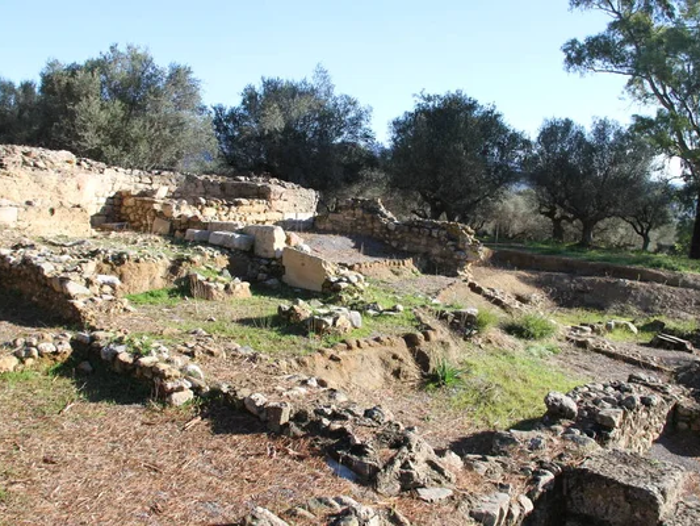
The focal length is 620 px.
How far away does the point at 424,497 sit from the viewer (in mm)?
4104

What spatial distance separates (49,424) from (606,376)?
8053 mm

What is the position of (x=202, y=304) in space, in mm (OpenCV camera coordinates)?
(-2108, 593, 8924)

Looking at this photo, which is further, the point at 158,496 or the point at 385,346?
the point at 385,346

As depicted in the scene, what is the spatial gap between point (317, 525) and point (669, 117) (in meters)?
22.8

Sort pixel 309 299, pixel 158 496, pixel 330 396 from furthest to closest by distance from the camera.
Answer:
pixel 309 299 → pixel 330 396 → pixel 158 496

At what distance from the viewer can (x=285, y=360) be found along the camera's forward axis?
6.92 m

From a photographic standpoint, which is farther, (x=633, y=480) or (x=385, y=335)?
(x=385, y=335)

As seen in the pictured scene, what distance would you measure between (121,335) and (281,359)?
1.72 meters

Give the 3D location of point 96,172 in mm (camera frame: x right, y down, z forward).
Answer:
(-5806, -2062, 14288)

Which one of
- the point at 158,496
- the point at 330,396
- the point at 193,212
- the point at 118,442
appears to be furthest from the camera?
the point at 193,212

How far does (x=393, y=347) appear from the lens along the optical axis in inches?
327

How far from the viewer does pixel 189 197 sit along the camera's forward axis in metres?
15.7

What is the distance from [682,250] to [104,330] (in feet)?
94.0

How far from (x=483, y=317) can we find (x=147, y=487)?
6.83m

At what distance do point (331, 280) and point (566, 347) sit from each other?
452 cm

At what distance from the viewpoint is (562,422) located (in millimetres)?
6373

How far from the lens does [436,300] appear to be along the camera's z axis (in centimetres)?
1140

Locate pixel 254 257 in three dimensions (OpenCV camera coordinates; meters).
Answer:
(-1.76, -0.11, 11.42)

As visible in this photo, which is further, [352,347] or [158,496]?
[352,347]

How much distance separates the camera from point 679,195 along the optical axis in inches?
997

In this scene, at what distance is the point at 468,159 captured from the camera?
91.2ft

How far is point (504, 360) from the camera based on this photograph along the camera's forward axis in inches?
361
